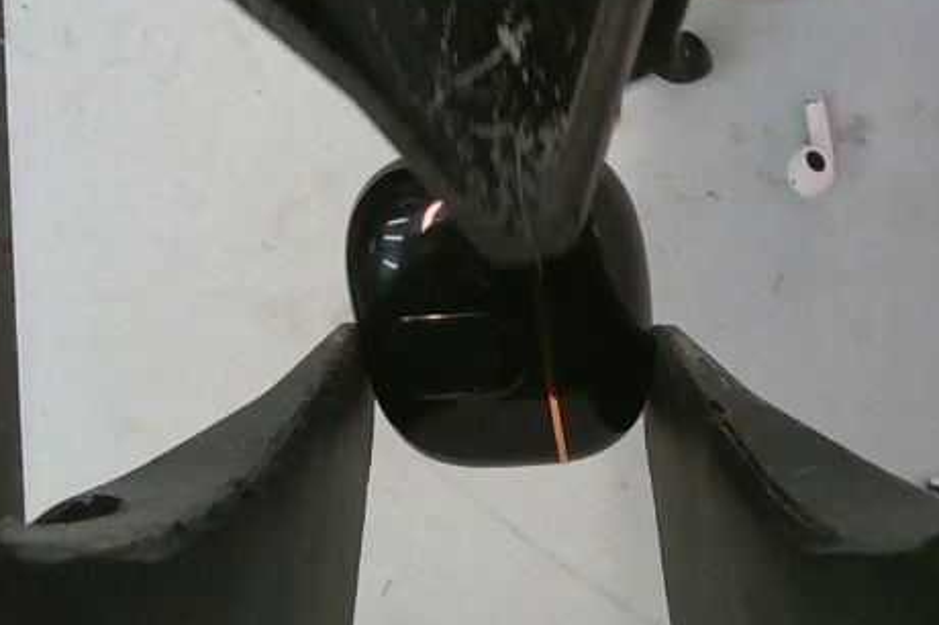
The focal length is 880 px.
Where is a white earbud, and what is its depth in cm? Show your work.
Position in the image: (815, 160)
Endpoints: (811, 99), (811, 197)
Size in the image = 197 - 99 = 98 px
Real size ~ 3.3 cm
Distance = focal length * real size / size in the image = 880 * 3.3 / 98 = 29.6 cm
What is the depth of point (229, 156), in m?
0.27
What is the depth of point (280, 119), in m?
0.27
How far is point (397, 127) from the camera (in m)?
0.10
